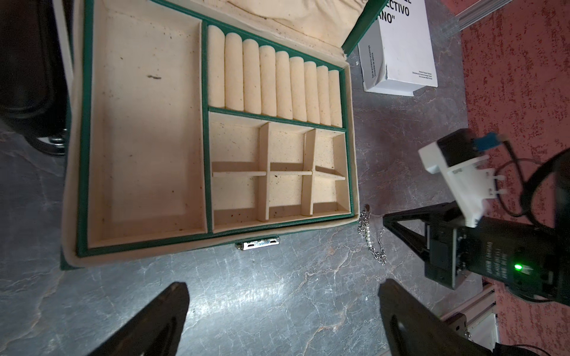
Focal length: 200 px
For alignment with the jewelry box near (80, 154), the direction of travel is left.
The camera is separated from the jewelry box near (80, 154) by eleven centimetres.
